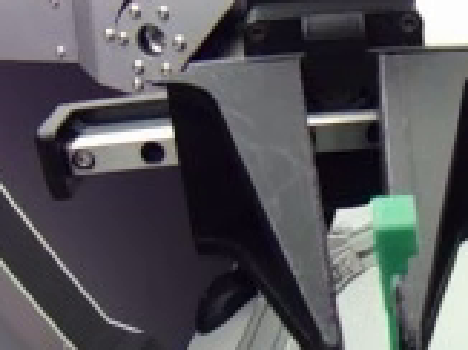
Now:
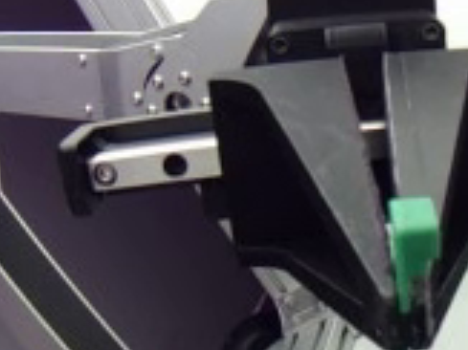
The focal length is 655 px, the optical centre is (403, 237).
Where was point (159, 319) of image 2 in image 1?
[136, 273]
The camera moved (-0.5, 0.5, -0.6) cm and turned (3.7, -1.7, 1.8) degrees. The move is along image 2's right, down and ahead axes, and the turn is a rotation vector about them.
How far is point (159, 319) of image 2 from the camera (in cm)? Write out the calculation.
Same point in image 1: (136, 273)
Lens distortion: too large to triangulate
Depth ≈ 189.2 cm
